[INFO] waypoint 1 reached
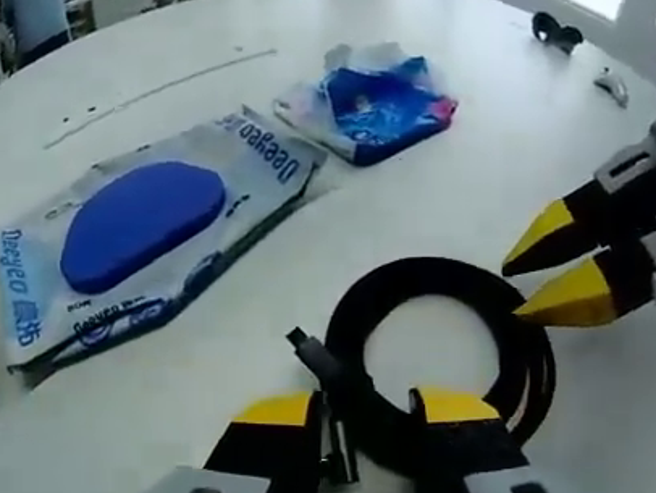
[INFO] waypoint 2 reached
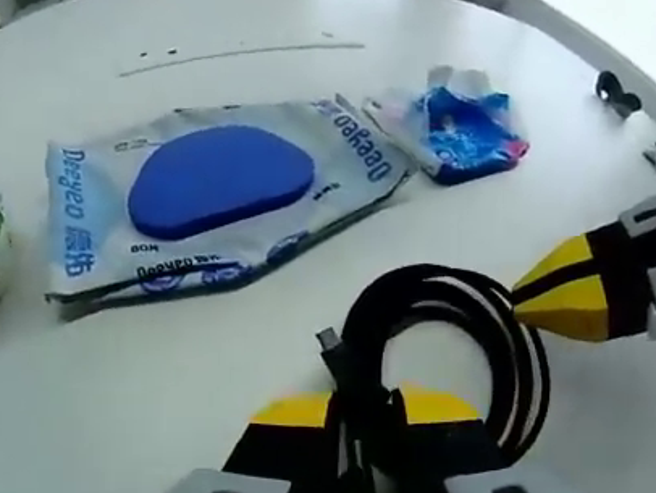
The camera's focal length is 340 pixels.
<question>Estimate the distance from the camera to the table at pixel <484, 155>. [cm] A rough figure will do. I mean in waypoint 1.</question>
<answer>25 centimetres</answer>
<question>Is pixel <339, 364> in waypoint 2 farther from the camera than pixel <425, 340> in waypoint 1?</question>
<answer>No</answer>
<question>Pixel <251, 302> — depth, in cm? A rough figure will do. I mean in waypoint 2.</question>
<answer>16 centimetres</answer>
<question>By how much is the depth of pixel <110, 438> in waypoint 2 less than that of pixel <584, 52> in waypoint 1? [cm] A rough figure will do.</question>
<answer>63 centimetres</answer>
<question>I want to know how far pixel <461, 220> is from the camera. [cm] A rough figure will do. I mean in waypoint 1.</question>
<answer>20 centimetres</answer>
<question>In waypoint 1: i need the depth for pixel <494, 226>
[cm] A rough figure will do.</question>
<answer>20 centimetres</answer>
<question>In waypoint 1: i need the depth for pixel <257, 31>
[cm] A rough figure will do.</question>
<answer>44 centimetres</answer>
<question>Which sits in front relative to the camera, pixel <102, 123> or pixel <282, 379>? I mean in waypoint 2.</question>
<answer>Pixel <282, 379></answer>
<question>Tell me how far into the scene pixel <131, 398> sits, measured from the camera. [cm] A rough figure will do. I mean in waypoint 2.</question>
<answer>12 centimetres</answer>
